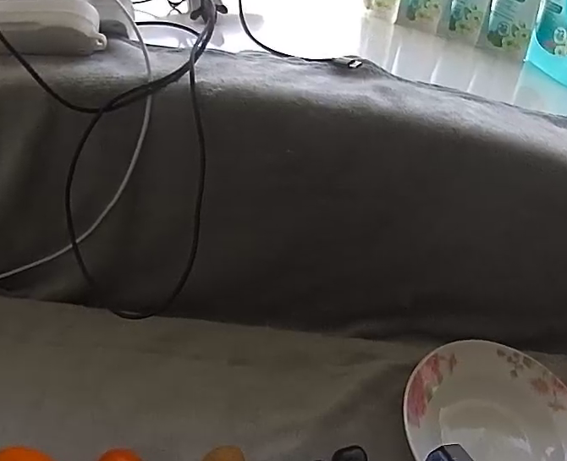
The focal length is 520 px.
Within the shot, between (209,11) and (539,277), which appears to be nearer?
(539,277)

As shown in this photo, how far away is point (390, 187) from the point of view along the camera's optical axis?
1.256 feet

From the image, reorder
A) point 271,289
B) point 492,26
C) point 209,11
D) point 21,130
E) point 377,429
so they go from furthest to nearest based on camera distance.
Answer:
point 492,26, point 209,11, point 271,289, point 377,429, point 21,130

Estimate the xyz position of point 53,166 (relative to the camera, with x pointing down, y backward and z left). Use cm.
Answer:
(-5.1, -35.2, 16.5)

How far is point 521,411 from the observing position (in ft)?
1.301

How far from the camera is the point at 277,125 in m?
0.351

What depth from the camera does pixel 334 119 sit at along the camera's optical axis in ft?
1.153

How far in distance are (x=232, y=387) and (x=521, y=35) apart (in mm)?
658

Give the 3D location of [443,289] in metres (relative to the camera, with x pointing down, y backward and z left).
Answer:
(0.049, -0.447, -0.144)

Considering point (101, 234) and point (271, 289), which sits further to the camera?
point (271, 289)

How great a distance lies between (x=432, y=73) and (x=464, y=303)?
0.252 m

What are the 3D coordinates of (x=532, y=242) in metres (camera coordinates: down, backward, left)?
(0.004, -0.418, -0.219)

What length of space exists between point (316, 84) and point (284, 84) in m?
0.025

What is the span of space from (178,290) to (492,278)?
27.9 centimetres

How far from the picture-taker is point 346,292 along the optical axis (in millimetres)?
445

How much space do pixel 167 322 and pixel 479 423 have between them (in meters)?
0.273

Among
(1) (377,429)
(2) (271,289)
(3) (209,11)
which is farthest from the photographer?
(3) (209,11)

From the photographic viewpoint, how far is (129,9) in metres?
0.384

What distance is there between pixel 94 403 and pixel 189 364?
0.081m

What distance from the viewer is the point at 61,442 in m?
0.307

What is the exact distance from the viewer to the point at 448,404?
0.388 m

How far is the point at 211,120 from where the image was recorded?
0.345 metres

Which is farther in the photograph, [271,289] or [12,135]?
[271,289]
